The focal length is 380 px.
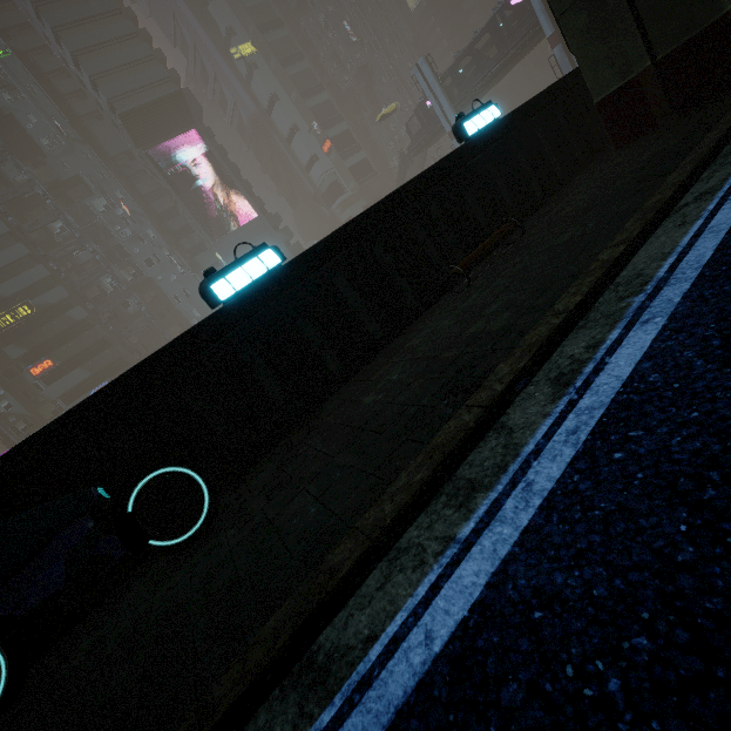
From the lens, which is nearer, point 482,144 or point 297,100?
point 482,144

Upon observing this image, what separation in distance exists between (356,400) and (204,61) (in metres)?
100.0

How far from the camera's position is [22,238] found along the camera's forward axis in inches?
1819

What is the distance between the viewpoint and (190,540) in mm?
4096

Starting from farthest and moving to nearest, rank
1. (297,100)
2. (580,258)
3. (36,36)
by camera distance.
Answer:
(297,100) → (36,36) → (580,258)

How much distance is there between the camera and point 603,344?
102 inches

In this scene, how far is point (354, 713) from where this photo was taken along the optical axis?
152 cm

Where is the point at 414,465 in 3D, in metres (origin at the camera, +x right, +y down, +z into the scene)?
(0.36, 0.73, 2.73)

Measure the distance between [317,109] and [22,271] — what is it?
177 feet

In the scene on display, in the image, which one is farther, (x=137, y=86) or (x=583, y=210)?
(x=137, y=86)

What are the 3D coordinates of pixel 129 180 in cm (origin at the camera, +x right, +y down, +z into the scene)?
(-3374, -2652, 5416)

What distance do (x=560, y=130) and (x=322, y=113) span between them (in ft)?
247

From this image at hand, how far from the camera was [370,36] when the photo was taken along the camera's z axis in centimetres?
7194

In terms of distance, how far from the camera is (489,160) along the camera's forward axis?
24.4 feet

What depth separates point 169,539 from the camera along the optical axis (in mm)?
4078

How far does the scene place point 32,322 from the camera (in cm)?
4457

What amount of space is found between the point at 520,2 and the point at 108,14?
50079 mm

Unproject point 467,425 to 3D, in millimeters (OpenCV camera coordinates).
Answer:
(748, 439, 2740)

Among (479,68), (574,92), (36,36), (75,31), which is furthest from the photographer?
(36,36)

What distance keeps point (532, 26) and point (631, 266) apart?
45262 millimetres

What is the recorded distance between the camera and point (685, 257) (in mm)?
2861

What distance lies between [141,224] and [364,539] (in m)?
62.3

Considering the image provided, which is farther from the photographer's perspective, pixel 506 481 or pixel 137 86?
pixel 137 86
